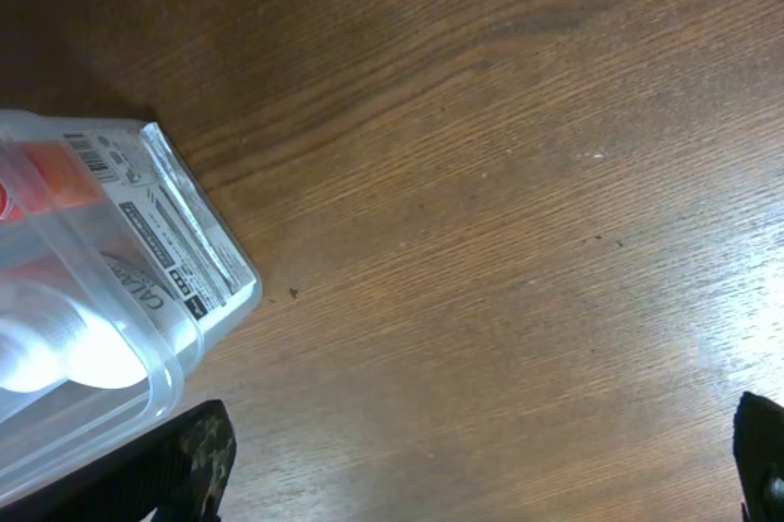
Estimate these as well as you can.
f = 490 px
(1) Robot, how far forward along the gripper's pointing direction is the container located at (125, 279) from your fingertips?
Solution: 85 mm.
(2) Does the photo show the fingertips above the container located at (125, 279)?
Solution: No.
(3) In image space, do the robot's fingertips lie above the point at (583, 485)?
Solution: Yes.
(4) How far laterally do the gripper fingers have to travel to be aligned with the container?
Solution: 126 mm left.
